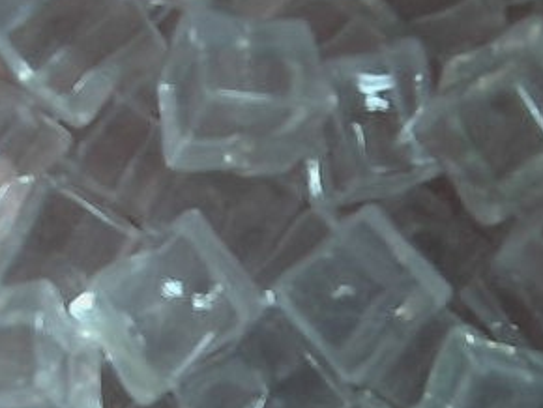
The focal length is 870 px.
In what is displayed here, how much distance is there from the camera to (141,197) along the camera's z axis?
0.503 feet

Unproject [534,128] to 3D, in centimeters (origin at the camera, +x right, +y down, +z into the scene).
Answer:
(4.4, -1.2, 14.9)

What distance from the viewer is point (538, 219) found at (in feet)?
0.491

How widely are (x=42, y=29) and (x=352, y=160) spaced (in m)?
0.057

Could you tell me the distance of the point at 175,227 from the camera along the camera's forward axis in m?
0.151

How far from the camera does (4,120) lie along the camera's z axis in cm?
14.7

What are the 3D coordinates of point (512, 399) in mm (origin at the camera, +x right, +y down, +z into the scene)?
(40, 33, 146)

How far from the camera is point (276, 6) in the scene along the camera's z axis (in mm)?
152

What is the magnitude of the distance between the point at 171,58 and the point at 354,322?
55 millimetres

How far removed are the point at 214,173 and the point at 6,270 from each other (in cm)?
4.0

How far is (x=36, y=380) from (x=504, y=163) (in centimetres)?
8.6

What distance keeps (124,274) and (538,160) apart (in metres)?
0.073

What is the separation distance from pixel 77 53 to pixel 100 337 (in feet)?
0.160

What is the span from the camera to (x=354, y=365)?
0.492 feet

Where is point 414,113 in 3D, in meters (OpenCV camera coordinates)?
(0.025, -0.016, 0.154)

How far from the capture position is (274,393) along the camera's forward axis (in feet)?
0.490

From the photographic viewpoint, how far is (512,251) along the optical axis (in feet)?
0.496

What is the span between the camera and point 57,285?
0.149 m
